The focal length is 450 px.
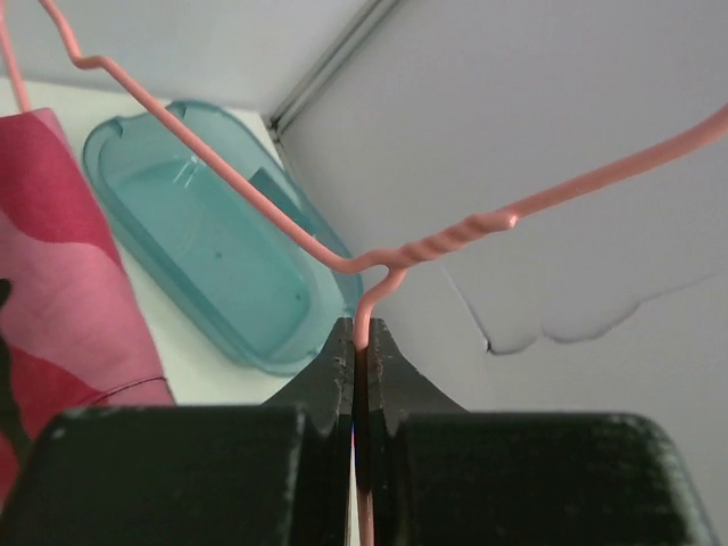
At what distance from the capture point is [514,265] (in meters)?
0.632

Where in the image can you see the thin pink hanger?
(455,233)

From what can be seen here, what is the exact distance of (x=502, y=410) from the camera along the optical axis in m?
0.678

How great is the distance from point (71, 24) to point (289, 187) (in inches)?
12.30

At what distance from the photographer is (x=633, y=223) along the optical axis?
1.739 feet

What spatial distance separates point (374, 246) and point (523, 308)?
0.902ft

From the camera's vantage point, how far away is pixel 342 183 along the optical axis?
0.801 m

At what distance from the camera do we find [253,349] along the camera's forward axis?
1.653 ft

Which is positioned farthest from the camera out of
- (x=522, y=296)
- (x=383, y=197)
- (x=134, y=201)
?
(x=383, y=197)

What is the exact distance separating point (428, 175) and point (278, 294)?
0.294 m

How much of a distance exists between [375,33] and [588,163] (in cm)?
39.6

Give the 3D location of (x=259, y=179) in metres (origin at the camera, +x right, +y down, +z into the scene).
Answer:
(-0.162, -0.146, 0.663)

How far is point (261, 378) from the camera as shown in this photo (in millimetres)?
578

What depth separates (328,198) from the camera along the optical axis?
831mm

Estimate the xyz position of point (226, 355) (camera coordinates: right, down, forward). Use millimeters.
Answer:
(-176, 98, 554)

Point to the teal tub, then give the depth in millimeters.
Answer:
(206,243), 614 millimeters

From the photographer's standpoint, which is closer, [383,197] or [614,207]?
[614,207]

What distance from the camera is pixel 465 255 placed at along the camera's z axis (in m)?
0.677

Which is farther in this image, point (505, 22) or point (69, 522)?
point (505, 22)
